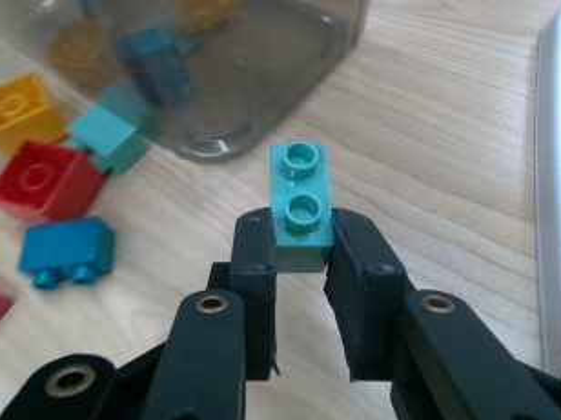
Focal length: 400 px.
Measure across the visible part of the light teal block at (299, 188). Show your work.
Physical size ~ 3.8 cm
Edge pixels: (297, 140), (305, 271)
Apparent size = sqrt((305 - 297)**2 + (271 - 140)**2) = 131 px
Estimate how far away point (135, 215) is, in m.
0.174
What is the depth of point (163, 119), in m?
0.153
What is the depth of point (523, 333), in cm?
13.2
